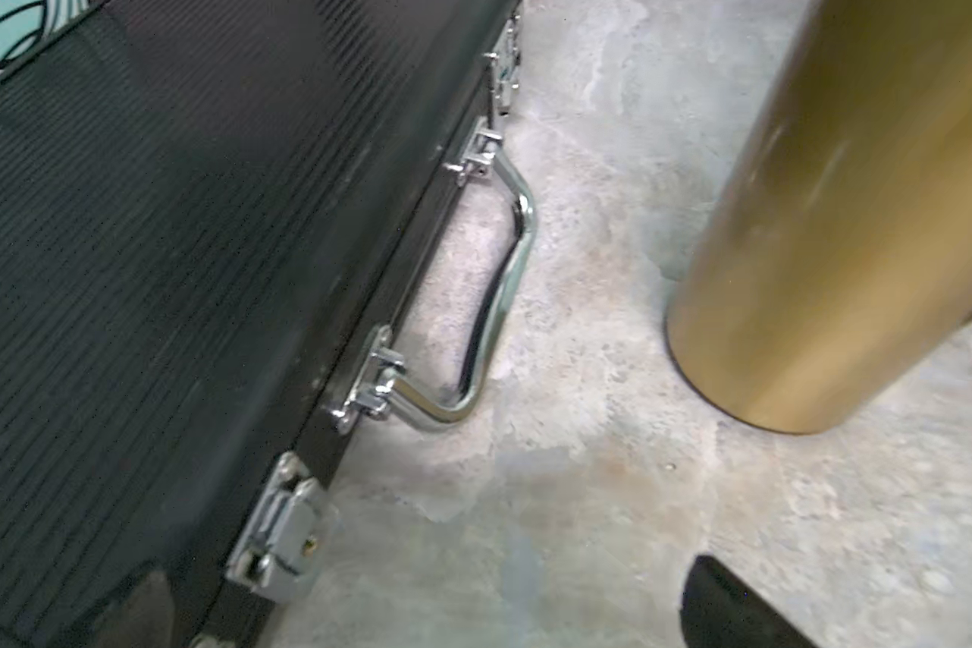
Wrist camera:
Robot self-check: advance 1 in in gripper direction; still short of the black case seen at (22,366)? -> Yes.
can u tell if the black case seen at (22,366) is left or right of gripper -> Left, that's it.
